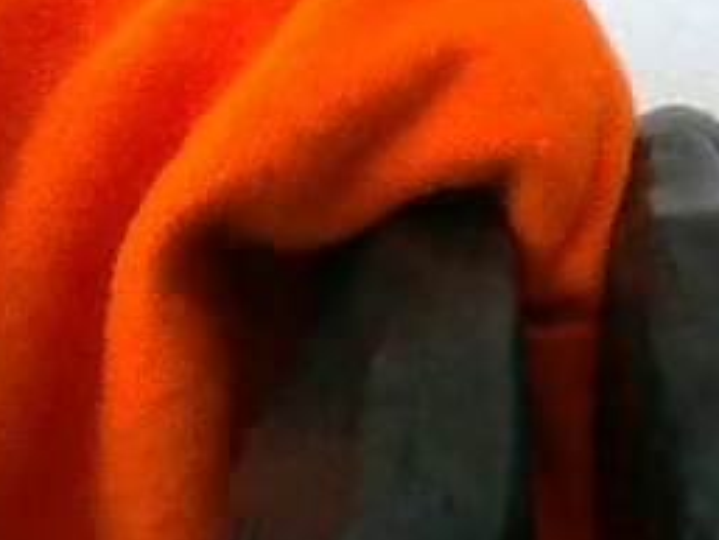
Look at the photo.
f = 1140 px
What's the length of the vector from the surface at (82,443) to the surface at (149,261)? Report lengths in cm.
1.3 centimeters
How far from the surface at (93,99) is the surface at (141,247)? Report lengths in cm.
1.1 centimeters
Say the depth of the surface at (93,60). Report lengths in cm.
7.5 centimeters
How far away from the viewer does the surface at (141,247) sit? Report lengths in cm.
6.9 centimeters
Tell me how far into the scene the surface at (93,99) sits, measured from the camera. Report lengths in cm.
7.3 centimeters
